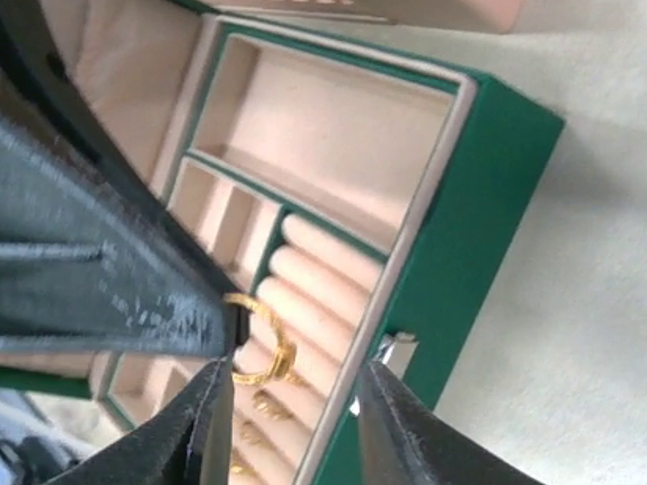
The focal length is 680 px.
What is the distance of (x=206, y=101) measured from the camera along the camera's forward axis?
13.80 inches

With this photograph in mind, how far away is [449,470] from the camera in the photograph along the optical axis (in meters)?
0.09

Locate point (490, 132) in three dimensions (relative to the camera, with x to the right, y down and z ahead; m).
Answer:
(0.059, -0.039, 0.249)

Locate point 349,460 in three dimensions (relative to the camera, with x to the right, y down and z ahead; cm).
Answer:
(1.0, 8.8, 26.9)

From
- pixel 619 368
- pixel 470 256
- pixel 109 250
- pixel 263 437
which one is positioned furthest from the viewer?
pixel 263 437

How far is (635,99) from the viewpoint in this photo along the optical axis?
0.856ft

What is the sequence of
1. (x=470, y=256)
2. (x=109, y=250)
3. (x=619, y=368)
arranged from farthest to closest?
1. (x=470, y=256)
2. (x=619, y=368)
3. (x=109, y=250)

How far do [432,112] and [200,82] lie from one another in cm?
13.5

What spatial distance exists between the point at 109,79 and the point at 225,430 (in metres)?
0.26

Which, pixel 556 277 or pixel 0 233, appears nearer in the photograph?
pixel 0 233

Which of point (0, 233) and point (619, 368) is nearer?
point (0, 233)

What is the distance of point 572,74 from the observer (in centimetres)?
28.0

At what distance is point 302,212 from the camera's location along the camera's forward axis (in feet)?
0.96

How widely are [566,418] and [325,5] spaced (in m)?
0.23

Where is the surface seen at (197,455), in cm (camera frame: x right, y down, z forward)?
(-2.0, 3.3, 10.2)

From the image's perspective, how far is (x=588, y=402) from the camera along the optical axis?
25.2 centimetres

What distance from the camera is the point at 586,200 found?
267 millimetres

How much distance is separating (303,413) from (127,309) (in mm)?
140

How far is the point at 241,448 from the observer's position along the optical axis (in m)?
0.30

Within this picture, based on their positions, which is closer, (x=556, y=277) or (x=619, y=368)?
(x=619, y=368)

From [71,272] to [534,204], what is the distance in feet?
0.63

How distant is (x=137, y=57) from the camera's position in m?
0.35

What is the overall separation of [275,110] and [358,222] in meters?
0.09
